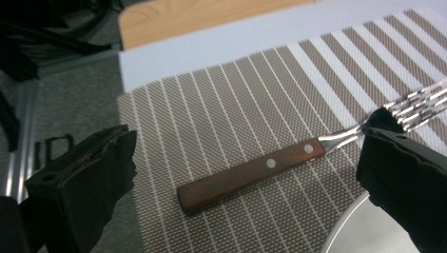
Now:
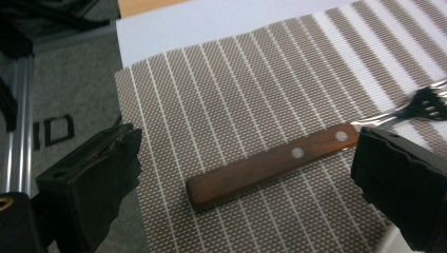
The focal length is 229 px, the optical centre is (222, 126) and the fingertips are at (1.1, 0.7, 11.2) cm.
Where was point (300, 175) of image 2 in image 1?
[275, 183]
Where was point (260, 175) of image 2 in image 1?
[240, 182]
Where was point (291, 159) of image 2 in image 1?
[266, 169]
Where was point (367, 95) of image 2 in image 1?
[333, 114]
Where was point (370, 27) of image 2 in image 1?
[336, 57]
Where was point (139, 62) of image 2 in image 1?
[138, 88]
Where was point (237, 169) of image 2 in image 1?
[220, 177]
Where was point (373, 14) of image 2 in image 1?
[338, 45]
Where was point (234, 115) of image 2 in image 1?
[219, 132]
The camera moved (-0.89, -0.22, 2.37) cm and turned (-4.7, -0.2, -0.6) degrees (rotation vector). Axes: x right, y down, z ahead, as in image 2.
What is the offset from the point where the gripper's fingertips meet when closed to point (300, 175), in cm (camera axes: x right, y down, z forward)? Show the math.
Same point in image 1: (275, 183)
Lens distortion: small
With the camera's turn undone = (275, 183) rotated by (4.7, 0.2, 0.6) degrees = (274, 164)
Disparity in x = 274 - 300 = -26 px
Pixels from centre = 274 - 222 = 52 px
Depth = (focal length * move right - pixels from centre * move ahead) / disparity = (229 * (-0.89) - 52 * 2.37) / (-26) = (-203.81 - 123.24) / (-26) = -327.05 / (-26) = 12.6 cm
Right of the camera = (x - centre x) * depth / focal length = (300 - 222) * 12.6 / 229 = 4.3 cm
Down from the camera = (y - centre y) * depth / focal length = (175 - 126) * 12.6 / 229 = 2.7 cm
From the fingertips = (right, down, depth) - fingertips = (4.3, 2.7, 12.6) - (1.1, 0.7, 11.2) = (3.2, 2.0, 1.4) cm
If I closed now, would that point be between the fingertips? no
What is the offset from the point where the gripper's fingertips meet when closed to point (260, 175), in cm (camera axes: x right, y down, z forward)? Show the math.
Same point in image 1: (240, 182)
Lens distortion: small
With the camera's turn undone = (240, 182) rotated by (4.7, 0.2, 0.6) degrees = (240, 163)
Disparity in x = 240 - 260 = -20 px
Pixels from centre = 240 - 222 = 18 px
Depth = (focal length * move right - pixels from centre * move ahead) / disparity = (229 * (-0.89) - 18 * 2.37) / (-20) = (-203.81 - 42.66) / (-20) = -246.47 / (-20) = 12.3 cm
Right of the camera = (x - centre x) * depth / focal length = (260 - 222) * 12.3 / 229 = 2.0 cm
Down from the camera = (y - centre y) * depth / focal length = (175 - 126) * 12.3 / 229 = 2.6 cm
From the fingertips = (right, down, depth) - fingertips = (2.0, 2.6, 12.3) - (1.1, 0.7, 11.2) = (0.9, 1.9, 1.1) cm
If I closed now, would that point be between the fingertips? no
